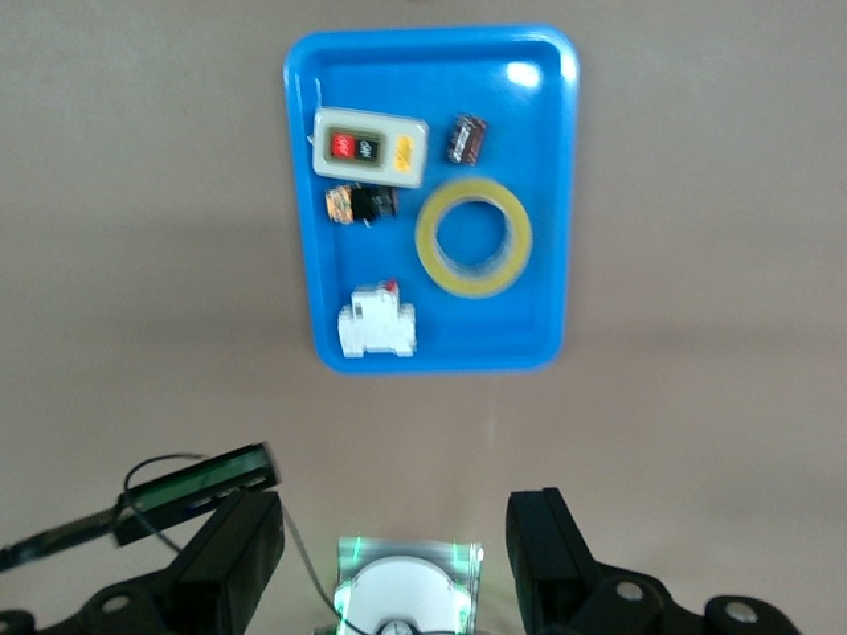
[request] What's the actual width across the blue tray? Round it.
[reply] About 10 inches, judging by the image.
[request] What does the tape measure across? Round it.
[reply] 4 inches, roughly.
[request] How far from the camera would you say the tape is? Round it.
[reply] It's about 20 inches away.
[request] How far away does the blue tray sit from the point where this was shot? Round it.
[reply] Estimated at 19 inches.
